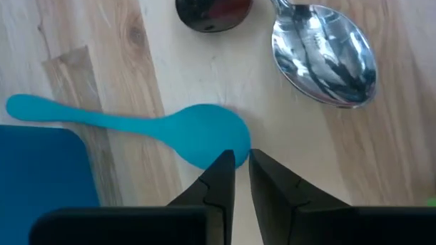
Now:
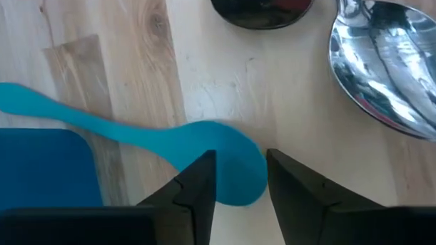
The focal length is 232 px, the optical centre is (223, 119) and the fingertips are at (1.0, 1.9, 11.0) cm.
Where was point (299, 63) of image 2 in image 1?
[252, 58]
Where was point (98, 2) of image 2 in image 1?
[86, 19]
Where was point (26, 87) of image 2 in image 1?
[36, 96]
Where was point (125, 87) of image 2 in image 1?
[112, 89]
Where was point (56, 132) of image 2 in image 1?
[53, 132]
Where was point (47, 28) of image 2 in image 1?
[44, 44]
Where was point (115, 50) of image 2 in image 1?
[102, 58]
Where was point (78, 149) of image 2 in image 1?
[72, 147]
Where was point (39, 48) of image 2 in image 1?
[38, 62]
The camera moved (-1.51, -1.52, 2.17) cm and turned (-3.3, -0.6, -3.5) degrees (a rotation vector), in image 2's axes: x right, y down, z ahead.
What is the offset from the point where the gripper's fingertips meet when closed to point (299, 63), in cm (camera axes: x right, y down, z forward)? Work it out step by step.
Match in image 1: (252, 58)
Lens distortion: small
Corrected for the turn = (252, 58) rotated by (3.3, 0.6, 3.5) degrees = (259, 45)
Parallax in x = 259 - 299 = -40 px
Pixels from centre = 259 - 223 = 36 px
Depth = (focal length * move right - pixels from centre * move ahead) / parallax = (232 * (-1.51) - 36 * 2.17) / (-40) = (-350.32 - 78.12) / (-40) = -428.44 / (-40) = 10.7 cm
Right of the camera = (x - centre x) * depth / focal length = (299 - 223) * 10.7 / 232 = 3.5 cm
Down from the camera = (y - centre y) * depth / focal length = (63 - 119) * 10.7 / 232 = -2.6 cm
From the fingertips = (right, down, depth) - fingertips = (3.5, -2.6, 10.7) - (1.0, 1.9, 11.0) = (2.5, -4.5, -0.3) cm
Between the fingers? no
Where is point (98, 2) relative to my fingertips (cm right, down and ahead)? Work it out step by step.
Match in image 1: (86, 19)
Lens distortion: small
Corrected for the turn = (86, 19) rotated by (3.3, 0.6, 3.5) degrees = (92, -5)
Parallax in y = -5 - 2 = -7 px, too small to triangulate
Depth ~ 12.7 cm
Right of the camera = (x - centre x) * depth / focal length = (98 - 223) * 12.7 / 232 = -6.8 cm
Down from the camera = (y - centre y) * depth / focal length = (2 - 119) * 12.7 / 232 = -6.4 cm
From the fingertips = (right, down, depth) - fingertips = (-6.8, -6.4, 12.7) - (1.0, 1.9, 11.0) = (-7.8, -8.3, 1.7) cm
Between the fingers? no
